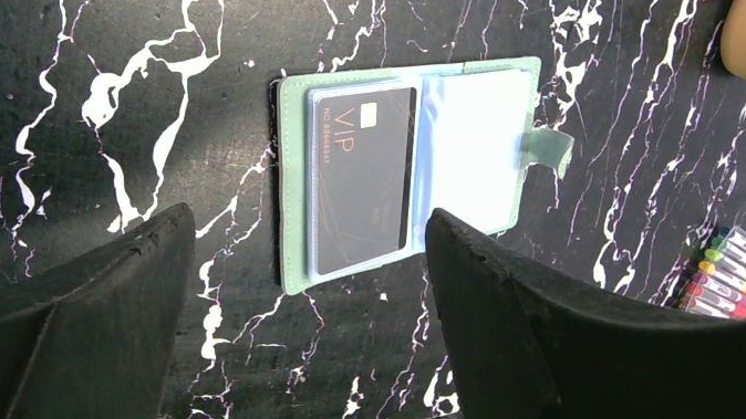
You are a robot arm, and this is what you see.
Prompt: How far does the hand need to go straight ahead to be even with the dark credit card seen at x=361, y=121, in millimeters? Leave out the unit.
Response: 68

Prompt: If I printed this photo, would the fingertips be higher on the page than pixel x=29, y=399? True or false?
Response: true

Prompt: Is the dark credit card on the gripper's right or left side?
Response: right

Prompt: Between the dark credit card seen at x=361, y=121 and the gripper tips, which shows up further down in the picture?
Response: the gripper tips

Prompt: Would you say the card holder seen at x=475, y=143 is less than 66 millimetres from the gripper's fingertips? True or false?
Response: false

